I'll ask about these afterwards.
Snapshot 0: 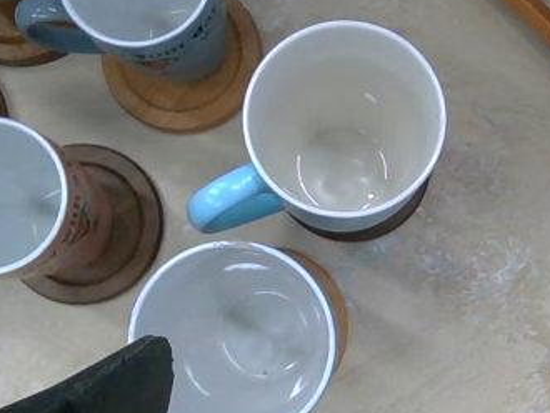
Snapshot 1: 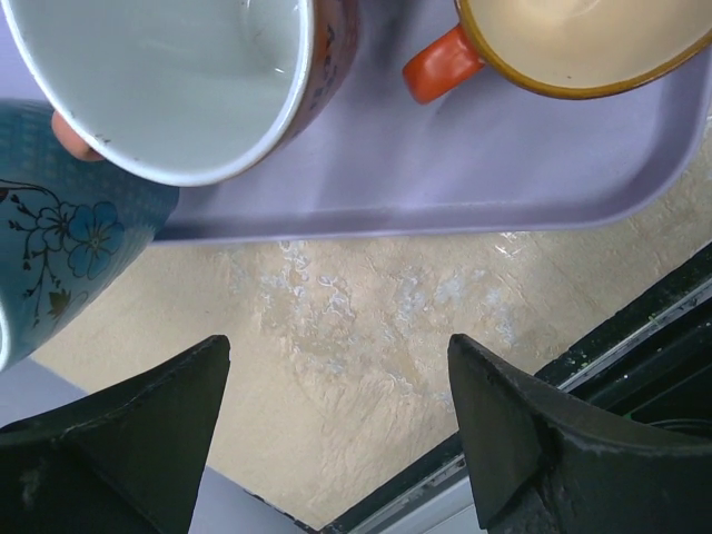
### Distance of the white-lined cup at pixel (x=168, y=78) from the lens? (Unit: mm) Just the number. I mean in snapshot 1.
120

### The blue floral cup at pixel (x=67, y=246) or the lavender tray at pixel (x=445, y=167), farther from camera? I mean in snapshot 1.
lavender tray

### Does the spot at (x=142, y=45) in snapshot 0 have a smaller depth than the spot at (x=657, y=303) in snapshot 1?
no

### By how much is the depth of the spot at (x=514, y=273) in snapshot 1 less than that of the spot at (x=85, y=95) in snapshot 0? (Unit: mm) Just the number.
210

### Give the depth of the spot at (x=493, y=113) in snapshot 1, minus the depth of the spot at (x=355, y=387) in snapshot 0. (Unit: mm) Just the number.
-197

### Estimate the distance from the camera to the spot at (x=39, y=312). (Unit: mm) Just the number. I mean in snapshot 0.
382

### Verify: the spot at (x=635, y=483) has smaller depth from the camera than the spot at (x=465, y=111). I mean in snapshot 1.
yes

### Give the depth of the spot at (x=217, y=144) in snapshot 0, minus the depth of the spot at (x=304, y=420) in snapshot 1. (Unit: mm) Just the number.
118

